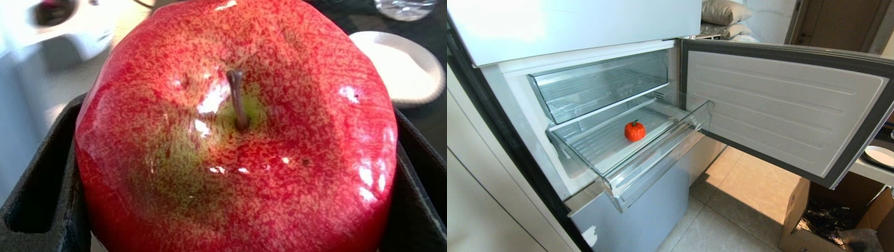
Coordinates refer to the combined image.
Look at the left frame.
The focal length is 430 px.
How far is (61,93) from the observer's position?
1.396 feet

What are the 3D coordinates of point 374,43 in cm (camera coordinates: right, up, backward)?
(17.0, 9.4, -49.9)

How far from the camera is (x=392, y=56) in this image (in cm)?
48.9

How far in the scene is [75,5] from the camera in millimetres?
442

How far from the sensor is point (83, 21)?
42.2 cm

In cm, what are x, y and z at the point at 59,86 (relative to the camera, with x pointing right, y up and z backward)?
(-16.9, 4.0, -42.9)

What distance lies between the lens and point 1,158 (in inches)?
10.08

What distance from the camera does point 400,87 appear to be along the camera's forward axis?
1.504 ft

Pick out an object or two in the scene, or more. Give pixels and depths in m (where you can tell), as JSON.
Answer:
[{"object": "white game controller", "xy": [59, 3], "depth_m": 0.443}, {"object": "small white plate", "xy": [398, 66], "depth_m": 0.480}, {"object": "glossy red apple", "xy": [236, 143]}]

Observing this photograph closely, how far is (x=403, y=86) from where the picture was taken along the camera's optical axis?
0.460m

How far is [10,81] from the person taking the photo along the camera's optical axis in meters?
0.242
